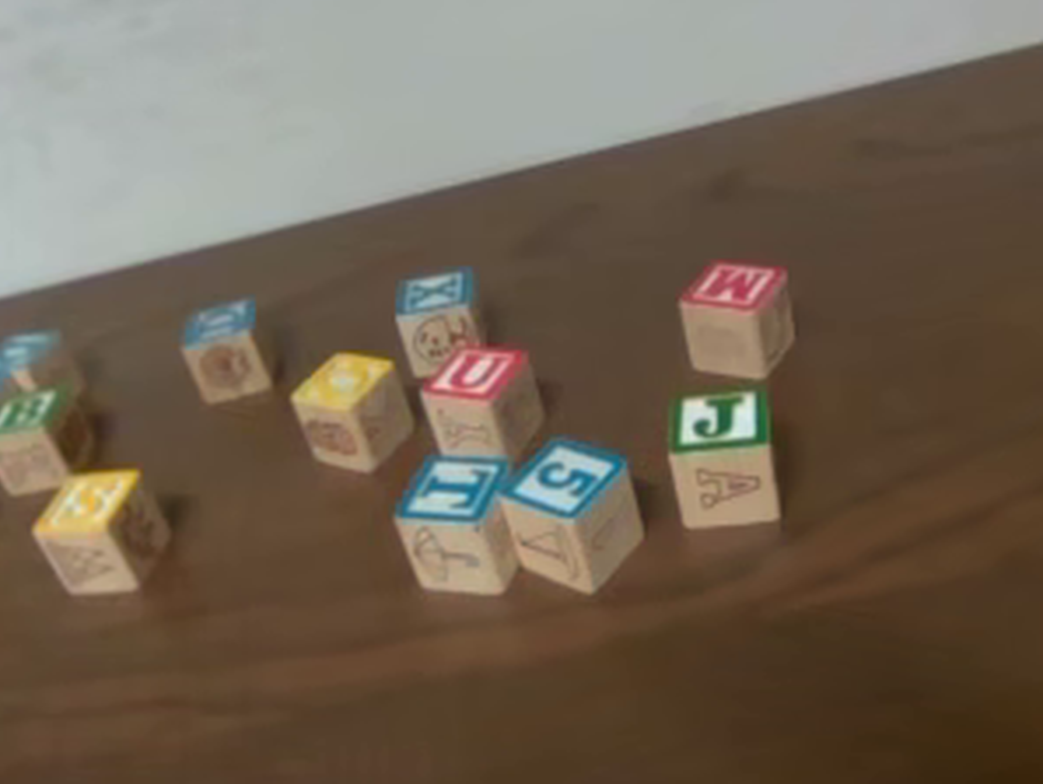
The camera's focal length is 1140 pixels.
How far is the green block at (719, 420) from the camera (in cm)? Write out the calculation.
Physical size ≈ 2.9 cm
Opposite edges: (675, 425), (769, 416)
Size in the image = √((769 - 675)² + (425 - 416)²) = 94 px
Depth = focal length · physical size / size in the image = 1140 · 2.9 / 94 = 35.2 cm
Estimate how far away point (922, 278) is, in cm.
44.5
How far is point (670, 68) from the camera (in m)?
0.60
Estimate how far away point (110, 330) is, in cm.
57.8
